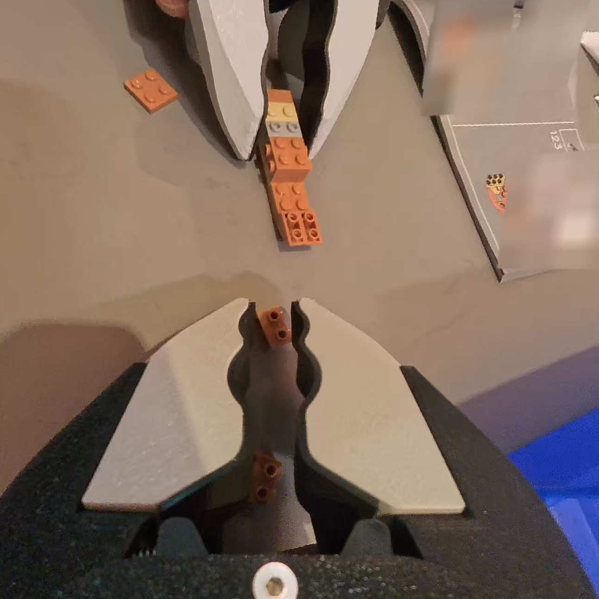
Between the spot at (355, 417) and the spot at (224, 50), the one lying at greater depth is the spot at (224, 50).
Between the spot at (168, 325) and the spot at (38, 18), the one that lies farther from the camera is the spot at (38, 18).
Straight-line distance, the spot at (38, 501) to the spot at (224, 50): 15 centimetres.
